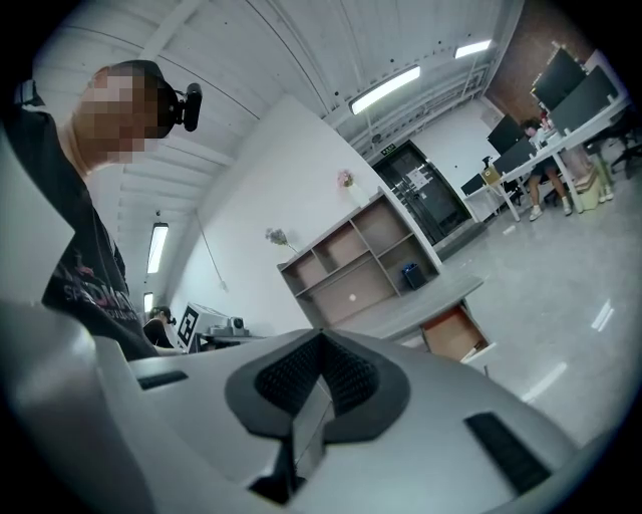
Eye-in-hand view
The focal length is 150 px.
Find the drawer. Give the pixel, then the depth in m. x=453, y=334, 0.41 metres
